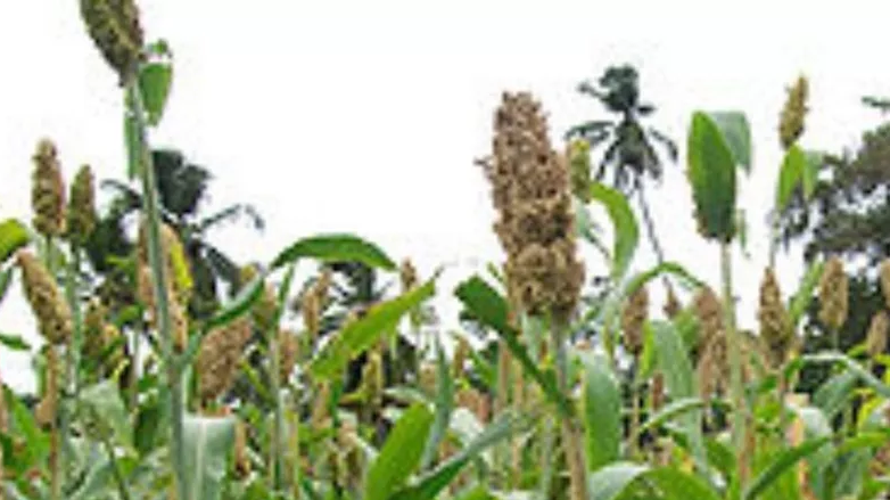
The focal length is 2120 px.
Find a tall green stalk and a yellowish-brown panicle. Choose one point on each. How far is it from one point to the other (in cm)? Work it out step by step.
Tall green stalk: pixel (169, 346), depth ≈ 244.0 cm
Yellowish-brown panicle: pixel (533, 210), depth ≈ 208.6 cm
Difference in the image plane ≈ 44.6 cm
Depth difference = 244.0 − 208.6 = 35.4 cm
Distance = √(difference in the image plane² + depth difference²) = √(44.6² + 35.4²) = 56.9 cm
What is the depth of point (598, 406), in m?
2.555
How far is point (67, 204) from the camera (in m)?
3.131
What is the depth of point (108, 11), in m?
2.504
